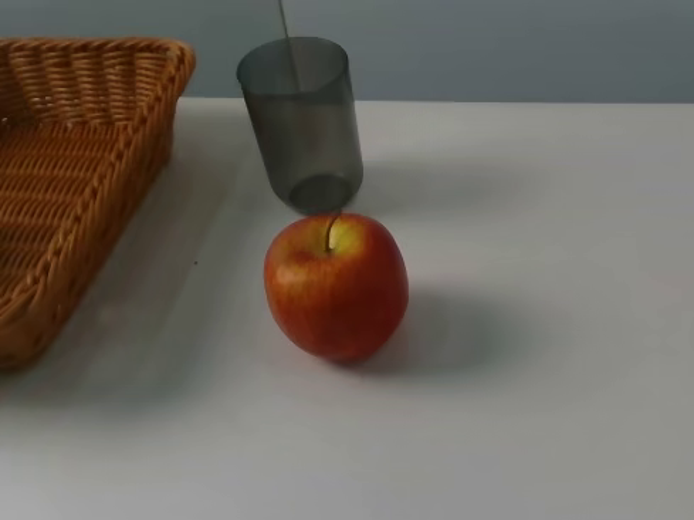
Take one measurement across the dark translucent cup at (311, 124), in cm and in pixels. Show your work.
Real size ~ 6.2 cm
Edge pixels: (256, 133), (354, 118)
Size in the image = sqrt((354 - 256)**2 + (133 - 118)**2) = 99 px
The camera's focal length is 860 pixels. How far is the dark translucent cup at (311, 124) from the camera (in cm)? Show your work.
Distance from the camera = focal length * real size / size in the image = 860 * 6.2 / 99 = 53.9 cm
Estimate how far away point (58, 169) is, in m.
0.613
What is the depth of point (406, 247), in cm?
55.7
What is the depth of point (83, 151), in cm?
62.6
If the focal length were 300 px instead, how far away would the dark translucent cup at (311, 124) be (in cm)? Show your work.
Distance from the camera = focal length * real size / size in the image = 300 * 6.2 / 99 = 18.8 cm
